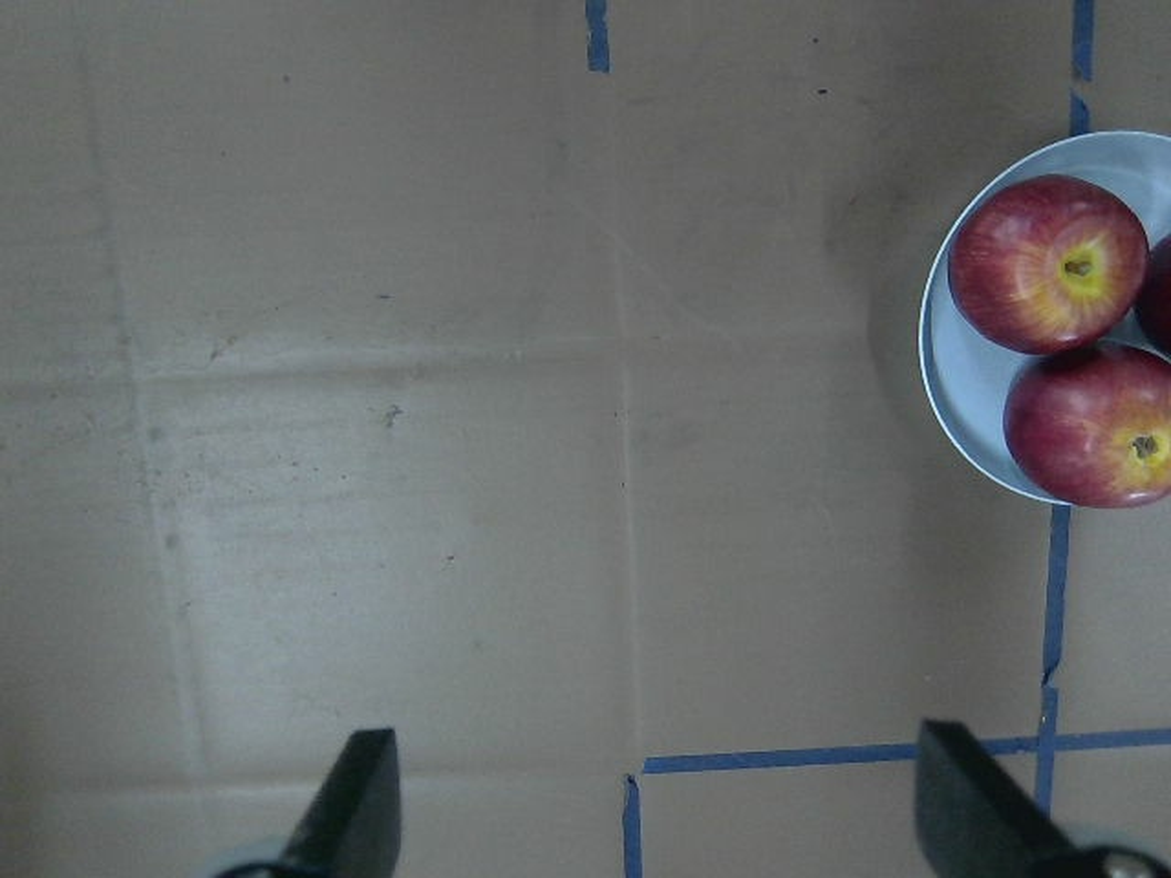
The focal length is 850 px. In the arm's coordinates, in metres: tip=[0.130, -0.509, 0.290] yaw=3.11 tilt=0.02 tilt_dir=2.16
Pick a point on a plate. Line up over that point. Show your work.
Plate: at (970, 374)
Spot straight below the gripper: (609, 484)
Offset right in the picture ≈ 0.184 m
Offset up in the picture ≈ 0.054 m
Picture right, in the arm's axes = (cos(yaw), sin(yaw)) = (cos(3.11), sin(3.11)) = (-1.000, 0.032)
Picture up, in the arm's axes = (-sin(yaw), cos(yaw)) = (-0.032, -1.000)
Move = offset right × picture right + offset up × picture up = 0.184 × (-1.000, 0.032) + 0.054 × (-0.032, -1.000) = (-0.186, -0.048) m
Goal = tip + move = (0.130, -0.509) + (-0.186, -0.048) = (-0.056, -0.557) m
Length of the move = √((-0.186)² + (-0.048)²) = 0.192 m
Lined up before moving (within 0.02 m)? 0.192 ≥ 0.02, so no
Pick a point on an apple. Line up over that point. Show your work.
Apple: at (1047, 260)
Spot straight below the gripper: (609, 484)
Offset right in the picture ≈ 0.186 m
Offset up in the picture ≈ 0.105 m
Picture right, in the arm's axes = (cos(yaw), sin(yaw)) = (cos(3.11), sin(3.11)) = (-1.000, 0.032)
Picture up, in the arm's axes = (-sin(yaw), cos(yaw)) = (-0.032, -1.000)
Move = offset right × picture right + offset up × picture up = 0.186 × (-1.000, 0.032) + 0.105 × (-0.032, -1.000) = (-0.189, -0.099) m
Goal = tip + move = (0.130, -0.509) + (-0.189, -0.099) = (-0.059, -0.608) m
Length of the move = √((-0.189)² + (-0.099)²) = 0.213 m
Lined up before moving (within 0.02 m)? 0.213 ≥ 0.02, so no
